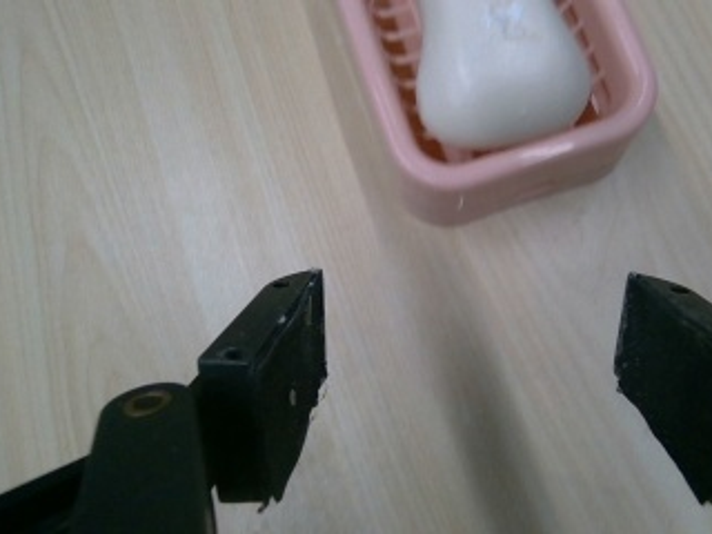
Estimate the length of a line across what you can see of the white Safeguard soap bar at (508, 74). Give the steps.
True size ≈ 4.9 cm
Edges: (419, 74), (590, 74)
Size in the image = 590 - 419 = 171 px
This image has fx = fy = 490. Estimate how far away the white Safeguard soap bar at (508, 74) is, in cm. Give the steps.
Depth = focal length * true size / size in the image = 490 * 4.9 / 171 = 14.0 cm
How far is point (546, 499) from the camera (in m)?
0.157
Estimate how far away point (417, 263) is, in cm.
17.1
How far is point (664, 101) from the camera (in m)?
0.181
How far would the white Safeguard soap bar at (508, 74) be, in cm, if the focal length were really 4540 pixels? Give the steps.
Depth = focal length * true size / size in the image = 4540 * 4.9 / 171 = 130.1 cm
